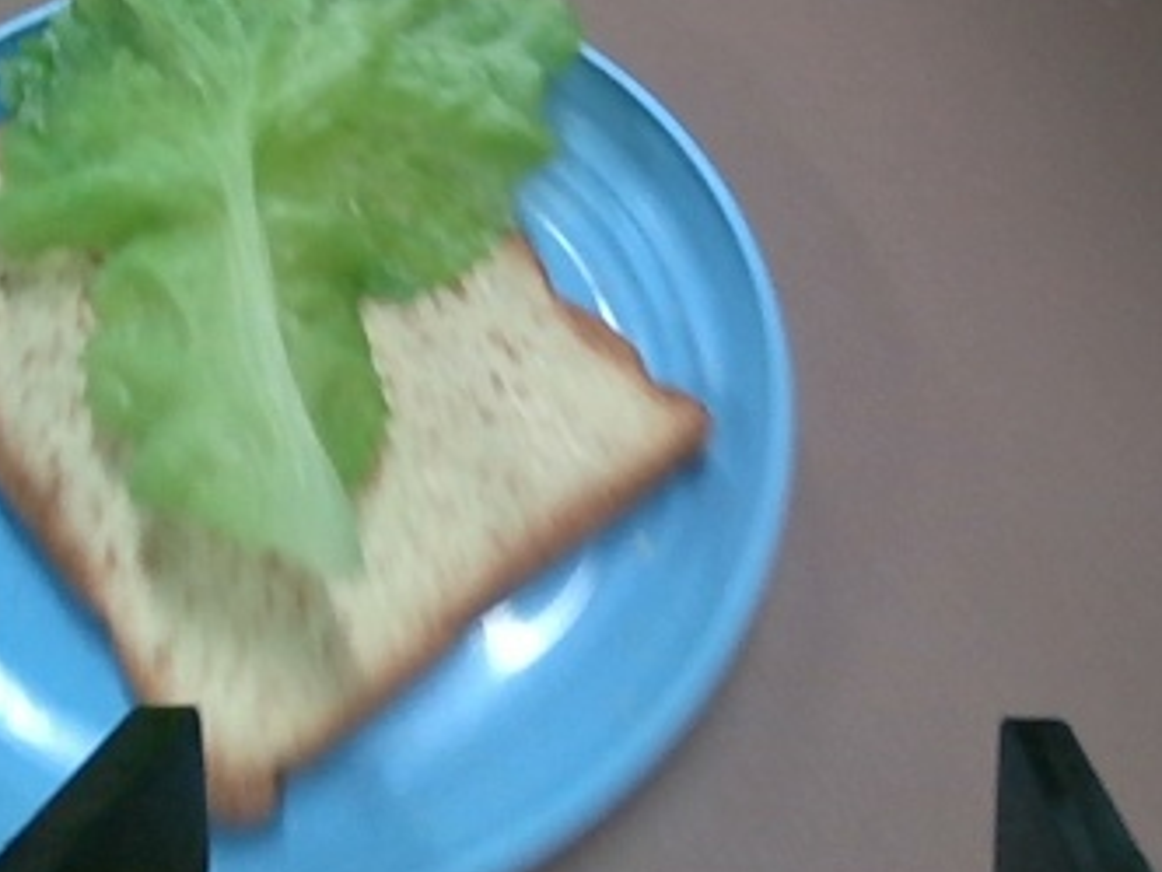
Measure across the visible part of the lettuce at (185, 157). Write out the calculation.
True size ≈ 9.7 cm
Edges: (0, 93), (475, 259)
Size in the image = √((475 - 0)² + (259 - 93)²) = 503 px
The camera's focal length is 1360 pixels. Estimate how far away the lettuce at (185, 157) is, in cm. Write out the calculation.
Distance = focal length × true size / size in the image = 1360 × 9.7 / 503 = 26.2 cm
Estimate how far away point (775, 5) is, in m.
0.348
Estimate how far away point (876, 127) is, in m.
0.336
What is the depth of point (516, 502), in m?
0.252
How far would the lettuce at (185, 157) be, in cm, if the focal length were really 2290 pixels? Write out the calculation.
Distance = focal length × true size / size in the image = 2290 × 9.7 / 503 = 44.2 cm
